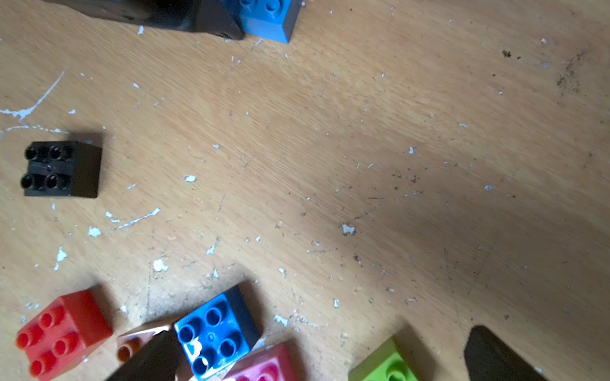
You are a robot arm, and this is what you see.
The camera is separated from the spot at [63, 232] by 8.0 inches.
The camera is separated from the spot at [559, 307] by 6.3 inches.
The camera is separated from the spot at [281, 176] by 7.3 inches.
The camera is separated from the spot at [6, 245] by 8.1 inches.
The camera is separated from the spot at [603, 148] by 6.4 inches.
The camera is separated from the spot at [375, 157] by 7.1 inches.
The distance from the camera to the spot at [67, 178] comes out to 7.3 inches.
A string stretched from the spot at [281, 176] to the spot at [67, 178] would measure 5.0 inches.
